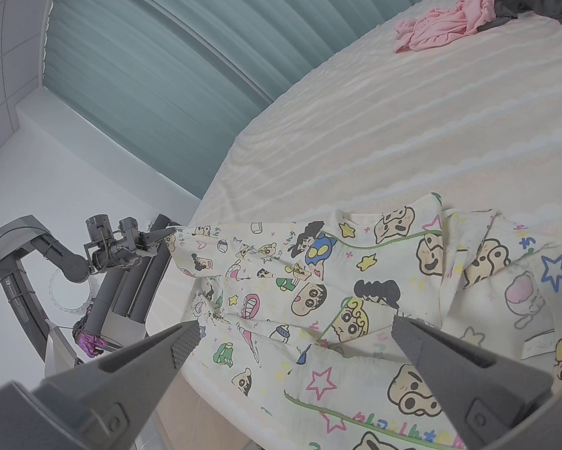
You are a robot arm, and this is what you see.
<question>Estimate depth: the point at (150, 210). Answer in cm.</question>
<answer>216 cm.</answer>
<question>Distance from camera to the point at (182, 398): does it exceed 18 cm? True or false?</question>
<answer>True.</answer>
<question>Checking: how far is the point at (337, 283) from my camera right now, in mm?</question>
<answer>189 mm.</answer>
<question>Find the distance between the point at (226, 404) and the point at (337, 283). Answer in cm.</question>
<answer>26 cm.</answer>
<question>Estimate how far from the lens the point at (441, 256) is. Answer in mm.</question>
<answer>123 mm.</answer>
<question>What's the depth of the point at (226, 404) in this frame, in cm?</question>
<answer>24 cm.</answer>
